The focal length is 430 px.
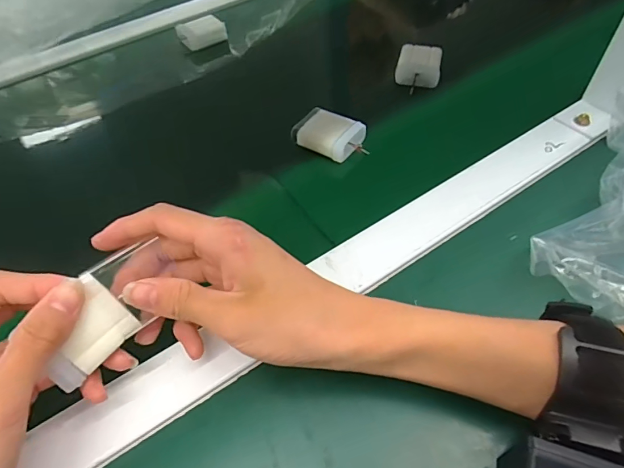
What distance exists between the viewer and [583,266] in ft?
0.887

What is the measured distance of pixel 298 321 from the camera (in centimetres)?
20.8

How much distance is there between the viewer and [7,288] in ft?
0.696

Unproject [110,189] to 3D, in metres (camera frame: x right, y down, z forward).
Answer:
(-0.462, -0.101, 0.974)

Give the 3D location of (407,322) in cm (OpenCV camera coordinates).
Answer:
(4.8, 4.5, 21.5)

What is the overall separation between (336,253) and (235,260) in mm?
106

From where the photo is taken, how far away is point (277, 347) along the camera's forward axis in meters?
0.210

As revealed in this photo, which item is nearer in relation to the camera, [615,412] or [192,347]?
[615,412]

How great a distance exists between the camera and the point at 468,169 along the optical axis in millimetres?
345

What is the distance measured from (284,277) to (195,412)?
3.95 inches

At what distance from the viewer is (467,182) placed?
0.337 m

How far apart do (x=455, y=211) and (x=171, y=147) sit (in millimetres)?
832

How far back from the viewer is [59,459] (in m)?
0.231

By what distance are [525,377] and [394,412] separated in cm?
7.1

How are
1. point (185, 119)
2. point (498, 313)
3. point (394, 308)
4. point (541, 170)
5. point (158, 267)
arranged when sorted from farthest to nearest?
point (185, 119), point (541, 170), point (498, 313), point (158, 267), point (394, 308)

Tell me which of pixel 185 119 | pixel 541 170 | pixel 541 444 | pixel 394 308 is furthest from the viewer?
pixel 185 119

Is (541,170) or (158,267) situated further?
(541,170)

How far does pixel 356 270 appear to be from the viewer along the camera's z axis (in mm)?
296

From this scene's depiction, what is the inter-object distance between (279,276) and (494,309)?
0.178 metres

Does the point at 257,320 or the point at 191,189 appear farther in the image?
the point at 191,189

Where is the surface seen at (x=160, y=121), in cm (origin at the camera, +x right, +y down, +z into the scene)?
(-34.3, -25.6, 96.7)

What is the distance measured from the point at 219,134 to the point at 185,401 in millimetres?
855

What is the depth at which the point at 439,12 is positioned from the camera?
0.889 meters
